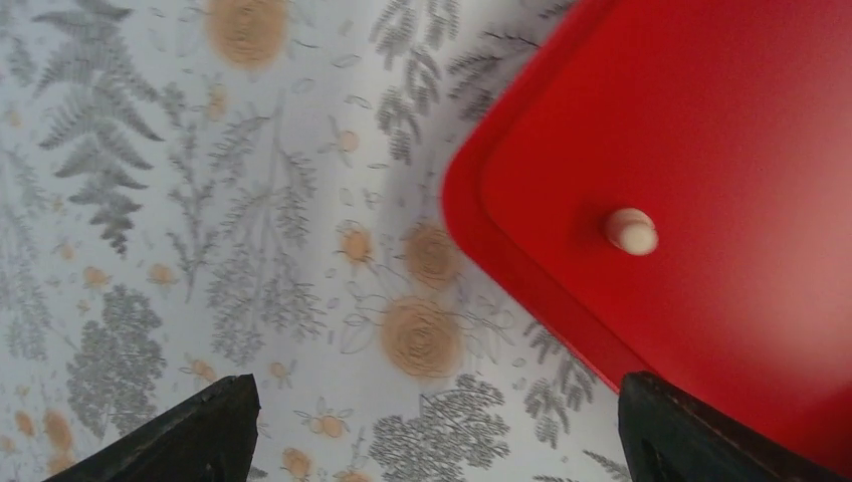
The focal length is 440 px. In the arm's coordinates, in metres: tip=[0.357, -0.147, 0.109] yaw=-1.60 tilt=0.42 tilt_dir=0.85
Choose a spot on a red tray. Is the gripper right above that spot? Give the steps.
Red tray: at (672, 114)
Where the gripper would land: (511, 283)
Offset right in the image ≈ 0.056 m
Offset up in the image ≈ 0.066 m
Image right, in the arm's axes = (cos(yaw), sin(yaw)) = (cos(-1.60), sin(-1.60)) = (-0.029, -1.000)
Image up, in the arm's axes = (-sin(yaw), cos(yaw)) = (1.000, -0.029)
Move = offset right * image right + offset up * image up = 0.056 * (-0.029, -1.000) + 0.066 * (1.000, -0.029) = (0.064, -0.058) m
New position = tip + move = (0.357, -0.147) + (0.064, -0.058) = (0.421, -0.205) m
Length of the move = sqrt(0.064^2 + (-0.058)^2) = 0.086 m
Lined up (within 0.02 m)? 0.086 >= 0.02, so no
